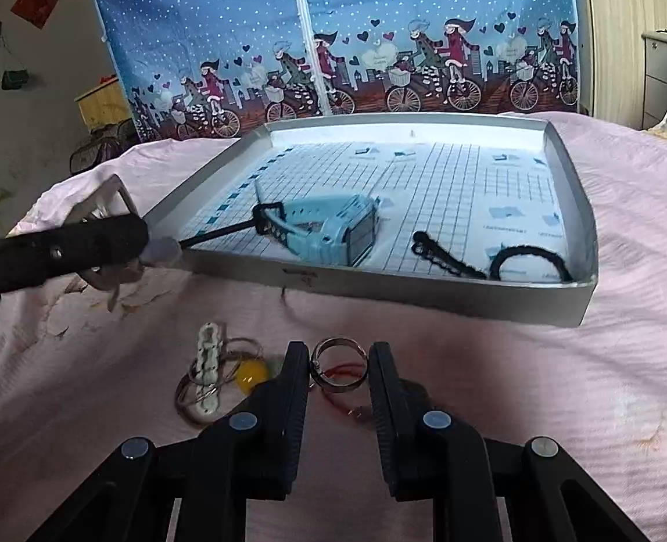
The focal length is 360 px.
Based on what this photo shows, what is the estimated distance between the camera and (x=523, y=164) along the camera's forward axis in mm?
295

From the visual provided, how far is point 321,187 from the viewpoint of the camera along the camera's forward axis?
325 millimetres

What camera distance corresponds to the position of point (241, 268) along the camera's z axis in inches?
9.31

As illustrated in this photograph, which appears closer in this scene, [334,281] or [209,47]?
[334,281]

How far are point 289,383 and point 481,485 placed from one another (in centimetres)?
5.8

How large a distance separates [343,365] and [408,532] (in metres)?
0.09

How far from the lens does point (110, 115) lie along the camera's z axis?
128.4cm

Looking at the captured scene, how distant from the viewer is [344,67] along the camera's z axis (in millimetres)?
862

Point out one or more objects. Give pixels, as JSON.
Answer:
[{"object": "metal ring", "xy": [339, 362]}]

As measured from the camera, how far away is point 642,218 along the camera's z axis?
18.4 centimetres

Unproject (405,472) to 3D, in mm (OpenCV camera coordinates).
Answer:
(15, 43, 67)

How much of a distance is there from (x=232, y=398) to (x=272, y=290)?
0.08 meters

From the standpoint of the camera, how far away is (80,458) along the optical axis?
0.14 metres

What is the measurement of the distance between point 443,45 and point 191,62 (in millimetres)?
759

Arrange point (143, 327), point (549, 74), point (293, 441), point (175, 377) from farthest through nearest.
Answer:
point (549, 74) > point (143, 327) > point (175, 377) > point (293, 441)

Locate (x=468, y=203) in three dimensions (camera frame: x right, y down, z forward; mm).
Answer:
(106, -53, 264)

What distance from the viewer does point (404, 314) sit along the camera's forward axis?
19.0 centimetres

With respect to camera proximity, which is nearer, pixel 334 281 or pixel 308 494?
pixel 308 494
